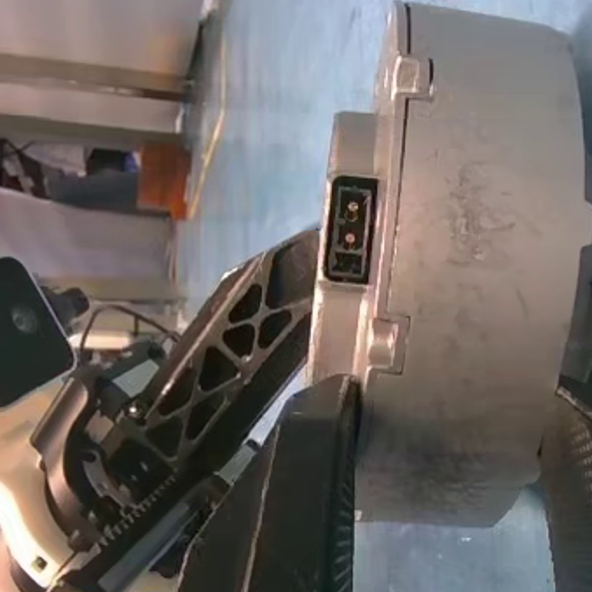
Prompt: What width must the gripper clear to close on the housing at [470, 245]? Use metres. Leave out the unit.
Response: 0.037

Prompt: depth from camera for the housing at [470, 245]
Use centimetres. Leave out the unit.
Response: 8.9

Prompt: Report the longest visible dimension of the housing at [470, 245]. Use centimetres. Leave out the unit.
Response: 7.9

